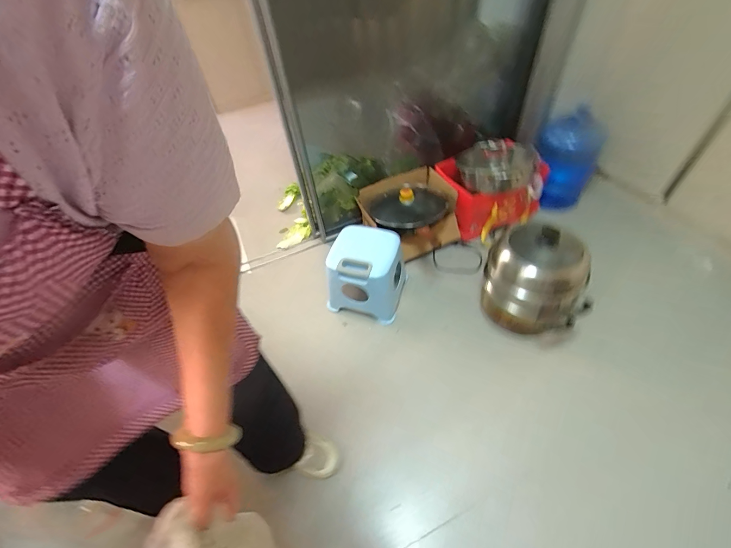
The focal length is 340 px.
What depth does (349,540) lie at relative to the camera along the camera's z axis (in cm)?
87.7

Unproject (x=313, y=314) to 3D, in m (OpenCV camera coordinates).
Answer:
(-0.199, 0.155, 1.287)

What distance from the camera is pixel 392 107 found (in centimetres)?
160.1

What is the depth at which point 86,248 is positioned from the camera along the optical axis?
0.245 meters

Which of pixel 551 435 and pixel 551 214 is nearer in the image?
pixel 551 435

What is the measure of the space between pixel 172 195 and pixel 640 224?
6.158 feet

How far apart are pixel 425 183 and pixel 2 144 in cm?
137.8

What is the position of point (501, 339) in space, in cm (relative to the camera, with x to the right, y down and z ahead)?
(47.2, 22.9, 116.6)

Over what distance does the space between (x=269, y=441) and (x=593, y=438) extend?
0.875 m

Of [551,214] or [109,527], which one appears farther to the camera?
[551,214]

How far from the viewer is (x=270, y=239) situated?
1582mm

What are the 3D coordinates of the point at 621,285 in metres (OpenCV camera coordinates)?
(1.278, 0.058, 1.681)

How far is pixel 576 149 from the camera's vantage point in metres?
1.362

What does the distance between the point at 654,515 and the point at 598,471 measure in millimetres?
129

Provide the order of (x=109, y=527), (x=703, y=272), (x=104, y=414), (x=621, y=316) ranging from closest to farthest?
1. (x=104, y=414)
2. (x=109, y=527)
3. (x=703, y=272)
4. (x=621, y=316)

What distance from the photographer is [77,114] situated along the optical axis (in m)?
0.167

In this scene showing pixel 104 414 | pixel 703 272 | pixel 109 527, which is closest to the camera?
pixel 104 414

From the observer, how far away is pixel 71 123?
0.167 metres

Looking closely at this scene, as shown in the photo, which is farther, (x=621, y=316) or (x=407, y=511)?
(x=621, y=316)

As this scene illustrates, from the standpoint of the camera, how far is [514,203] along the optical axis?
1.337 metres

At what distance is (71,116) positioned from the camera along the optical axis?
0.166 metres

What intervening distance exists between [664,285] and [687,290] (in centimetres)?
8.1

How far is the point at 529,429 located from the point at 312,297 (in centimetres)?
84.7
